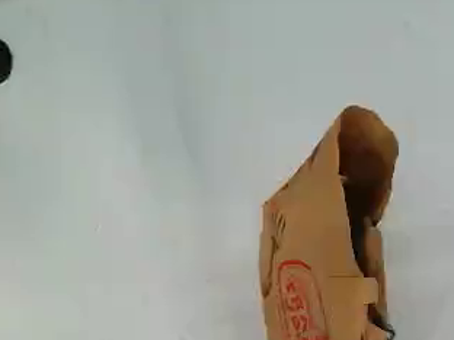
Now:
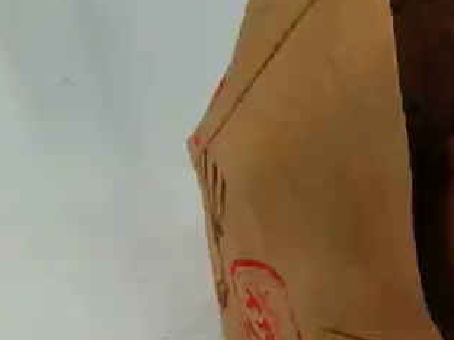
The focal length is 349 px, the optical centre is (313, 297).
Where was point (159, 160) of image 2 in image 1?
[226, 205]
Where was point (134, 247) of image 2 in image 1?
[207, 260]
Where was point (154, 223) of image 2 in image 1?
[221, 244]
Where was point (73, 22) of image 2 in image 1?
[177, 122]
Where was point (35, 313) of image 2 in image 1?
[138, 303]
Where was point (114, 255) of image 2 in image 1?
[193, 265]
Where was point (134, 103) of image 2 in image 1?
[213, 171]
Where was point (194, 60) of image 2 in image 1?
[251, 146]
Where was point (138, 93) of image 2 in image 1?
[216, 165]
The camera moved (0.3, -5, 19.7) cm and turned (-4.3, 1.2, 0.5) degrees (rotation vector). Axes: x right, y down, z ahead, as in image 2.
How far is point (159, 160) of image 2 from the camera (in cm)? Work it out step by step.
Same point in image 1: (226, 205)
Lens distortion: small
With the camera's turn undone = (226, 205) rotated by (4.3, -1.2, -0.5) degrees = (215, 177)
Parallax in x = 215 - 159 = 56 px
Pixels from centre = 215 - 313 = -98 px
Depth = (focal length * move right - pixels from centre * move ahead) / parallax = (349 * 0.3 - (-98) * 19.7) / 56 = (104.7 - (-1930.6)) / 56 = 2035.3 / 56 = 36.3 cm
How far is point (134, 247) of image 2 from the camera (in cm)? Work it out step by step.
Same point in image 1: (207, 260)
Lens distortion: small
With the camera's turn undone = (207, 260) rotated by (4.3, -1.2, -0.5) degrees = (197, 234)
Parallax in x = 197 - 134 = 63 px
Pixels from centre = 197 - 313 = -116 px
Depth = (focal length * move right - pixels from centre * move ahead) / parallax = (349 * 0.3 - (-116) * 19.7) / 63 = (104.7 - (-2285.2)) / 63 = 2389.9 / 63 = 37.9 cm
